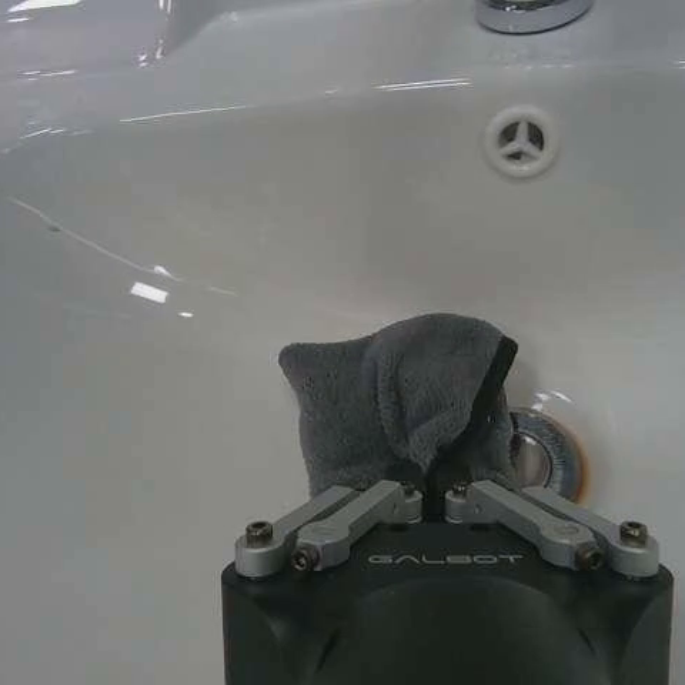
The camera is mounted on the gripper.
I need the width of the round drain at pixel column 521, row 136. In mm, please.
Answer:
28 mm.
